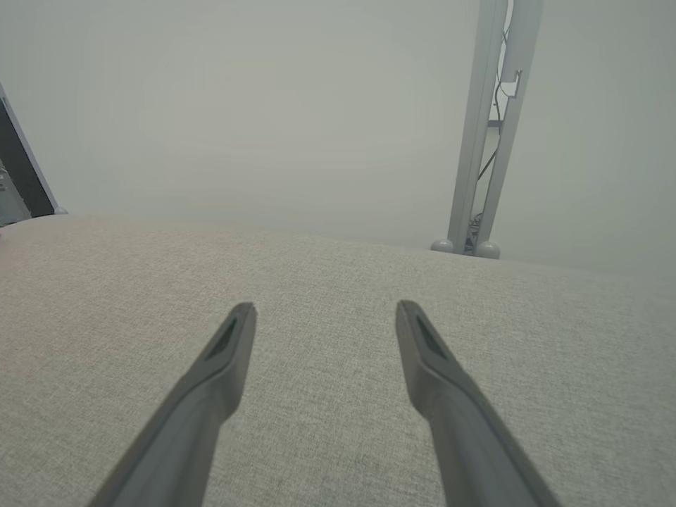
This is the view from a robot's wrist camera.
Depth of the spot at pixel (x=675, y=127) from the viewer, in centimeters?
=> ~44.1 cm
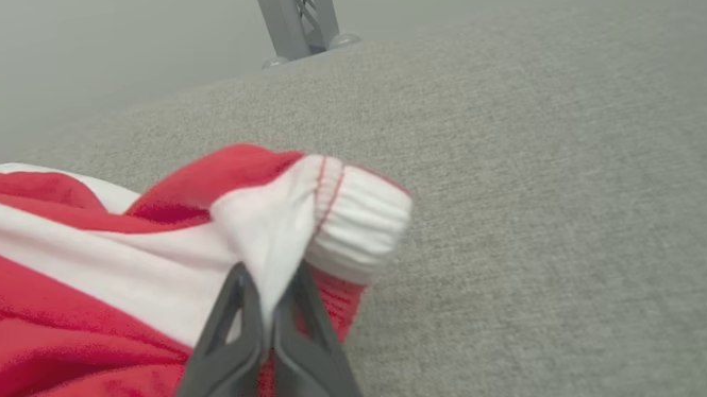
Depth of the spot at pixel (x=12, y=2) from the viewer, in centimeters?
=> ~46.2 cm
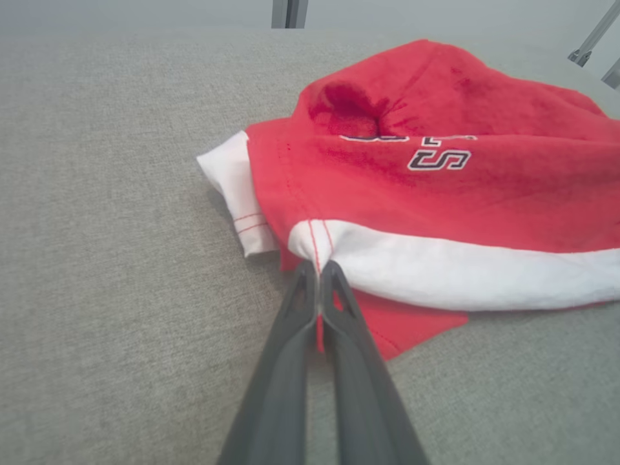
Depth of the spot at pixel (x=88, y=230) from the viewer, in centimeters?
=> ~13.9 cm
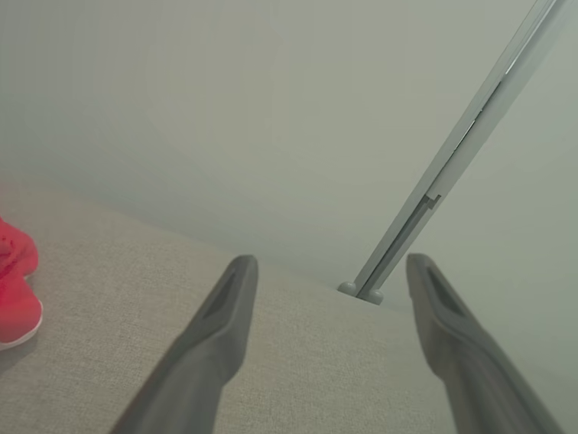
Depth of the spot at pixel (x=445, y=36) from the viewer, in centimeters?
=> ~59.2 cm
